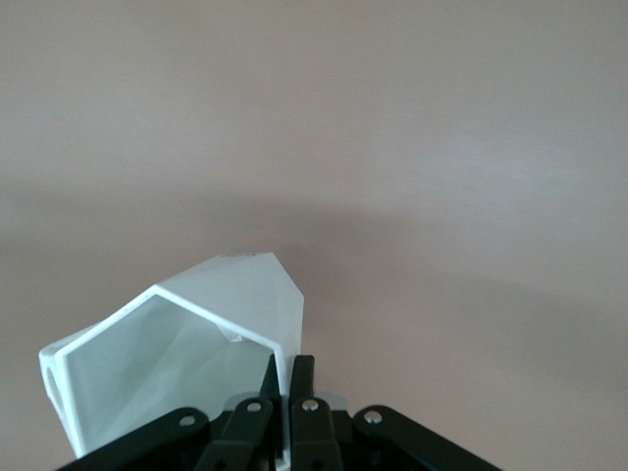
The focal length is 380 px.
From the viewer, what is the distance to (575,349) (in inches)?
14.16

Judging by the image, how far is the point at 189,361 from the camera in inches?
7.39

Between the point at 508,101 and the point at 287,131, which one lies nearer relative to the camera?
the point at 508,101

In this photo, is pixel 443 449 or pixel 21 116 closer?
pixel 443 449

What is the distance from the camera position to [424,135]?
0.373m

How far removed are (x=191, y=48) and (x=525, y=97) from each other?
1.156 ft

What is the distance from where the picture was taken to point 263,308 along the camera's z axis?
15.2 centimetres

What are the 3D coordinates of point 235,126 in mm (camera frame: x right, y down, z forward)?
(-91, -123, 421)

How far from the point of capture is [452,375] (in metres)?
0.391

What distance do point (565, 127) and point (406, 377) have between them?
28.8cm

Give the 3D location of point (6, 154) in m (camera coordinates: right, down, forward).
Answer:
(-0.418, -0.111, 0.507)

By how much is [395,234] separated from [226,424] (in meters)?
0.306

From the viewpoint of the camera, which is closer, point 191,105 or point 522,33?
point 522,33

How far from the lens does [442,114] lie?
367 mm

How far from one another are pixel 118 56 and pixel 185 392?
43.3 centimetres

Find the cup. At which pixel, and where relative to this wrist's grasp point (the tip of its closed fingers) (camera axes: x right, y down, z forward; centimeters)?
(185, 353), offset (-5.4, -0.2, 2.4)

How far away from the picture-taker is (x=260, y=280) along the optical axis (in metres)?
0.215

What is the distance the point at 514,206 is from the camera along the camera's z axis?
1.181 ft
